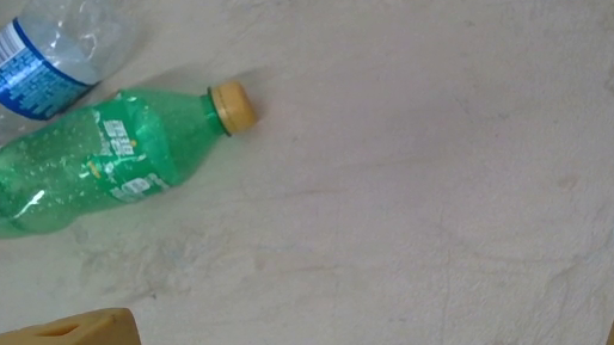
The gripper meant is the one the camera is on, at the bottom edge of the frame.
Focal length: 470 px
Checking alignment with the green bottle: does the arm go left or right?
Answer: Left
Along the approach direction, how far is the green bottle past the fingertips? Round it.
Answer: Roughly 15 centimeters
